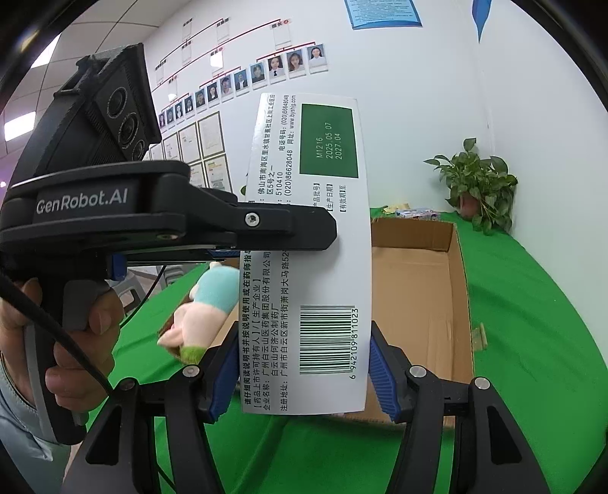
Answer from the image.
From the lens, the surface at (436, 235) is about 16 inches away.
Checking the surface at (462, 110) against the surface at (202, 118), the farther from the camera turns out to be the surface at (202, 118).
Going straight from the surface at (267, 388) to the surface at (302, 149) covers 5 inches.
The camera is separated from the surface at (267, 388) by 4 inches.
